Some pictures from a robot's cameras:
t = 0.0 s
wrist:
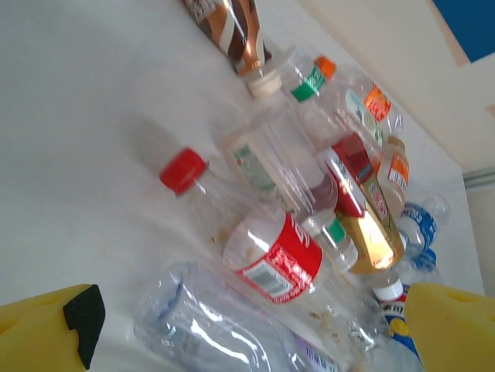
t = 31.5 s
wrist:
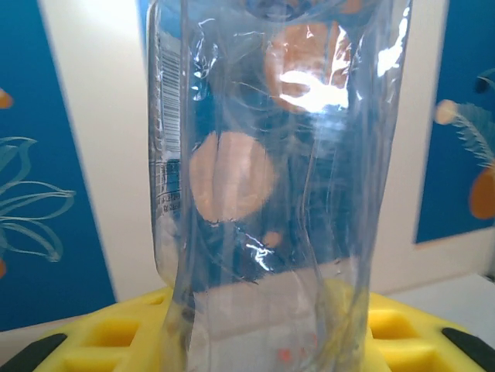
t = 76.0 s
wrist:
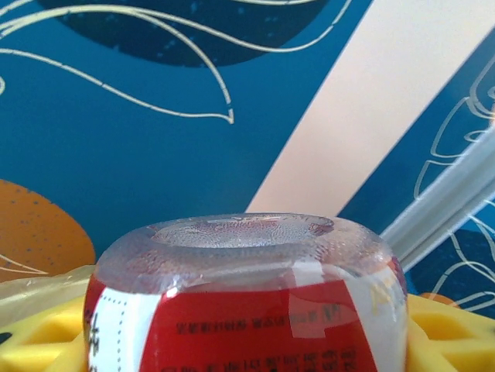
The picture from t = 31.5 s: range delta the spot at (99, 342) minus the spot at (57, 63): -0.372 m
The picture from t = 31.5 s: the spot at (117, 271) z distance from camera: 0.559 m
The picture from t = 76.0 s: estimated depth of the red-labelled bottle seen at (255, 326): 0.046 m
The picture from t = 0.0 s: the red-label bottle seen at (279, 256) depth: 0.204 m
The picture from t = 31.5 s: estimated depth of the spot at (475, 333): 0.628 m
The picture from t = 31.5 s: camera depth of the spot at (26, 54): 0.421 m
